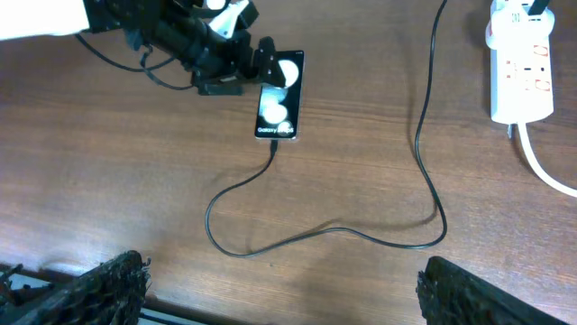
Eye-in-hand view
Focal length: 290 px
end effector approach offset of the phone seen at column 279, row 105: 41cm.
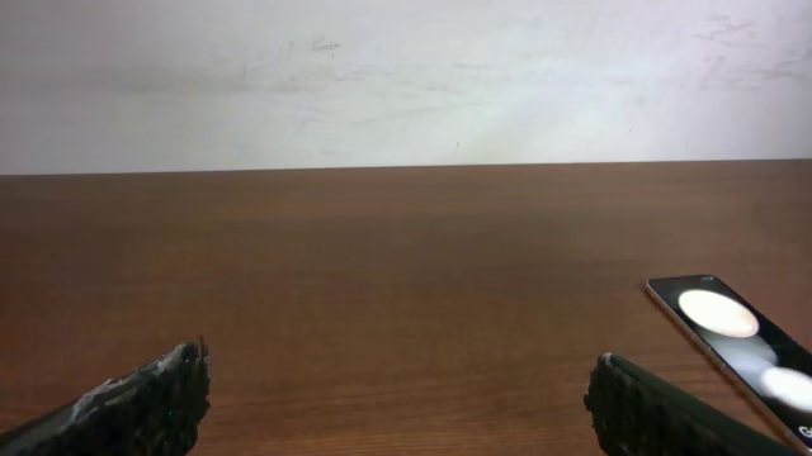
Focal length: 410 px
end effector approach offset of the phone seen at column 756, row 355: 16cm.
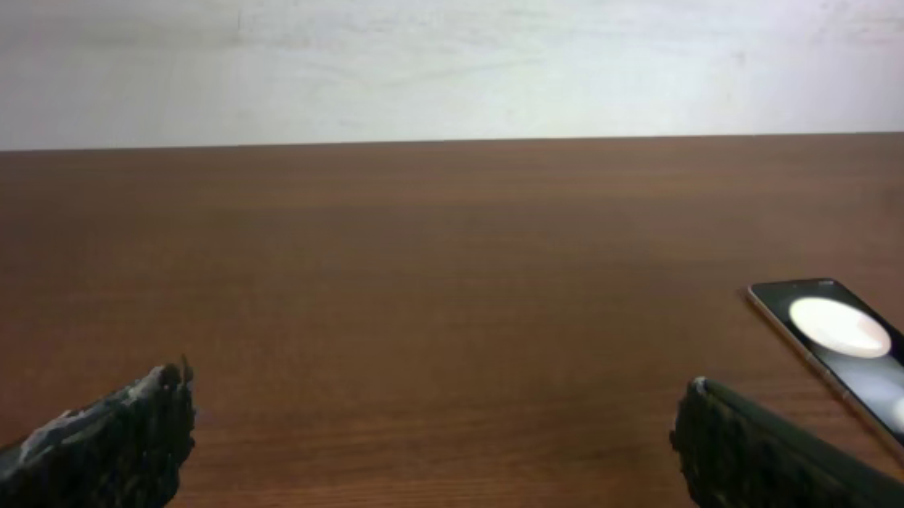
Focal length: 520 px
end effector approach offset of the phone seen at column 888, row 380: 16cm.
